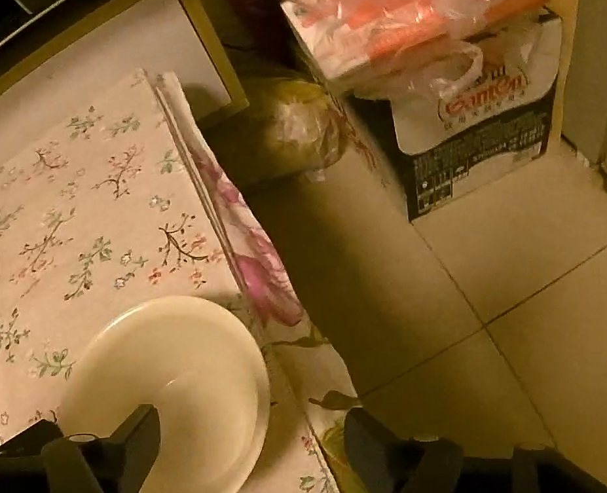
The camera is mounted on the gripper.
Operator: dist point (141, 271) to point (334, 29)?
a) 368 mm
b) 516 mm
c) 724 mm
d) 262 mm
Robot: d
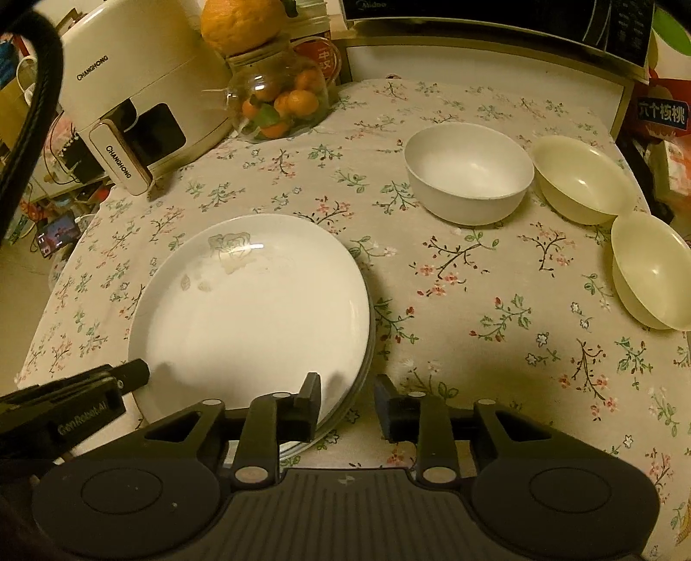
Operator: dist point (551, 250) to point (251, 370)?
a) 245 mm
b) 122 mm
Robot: a
